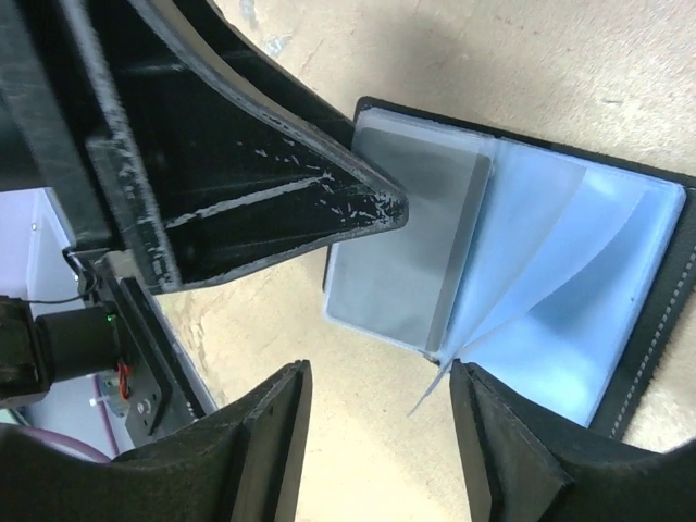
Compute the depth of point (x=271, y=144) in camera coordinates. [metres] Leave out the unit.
0.144

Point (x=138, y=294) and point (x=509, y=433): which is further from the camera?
point (x=138, y=294)

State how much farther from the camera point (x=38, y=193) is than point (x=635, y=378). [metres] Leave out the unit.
0.507

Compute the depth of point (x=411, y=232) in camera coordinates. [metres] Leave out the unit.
0.201

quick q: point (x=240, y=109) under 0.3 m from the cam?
yes

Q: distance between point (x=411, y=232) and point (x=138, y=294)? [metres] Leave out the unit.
0.347

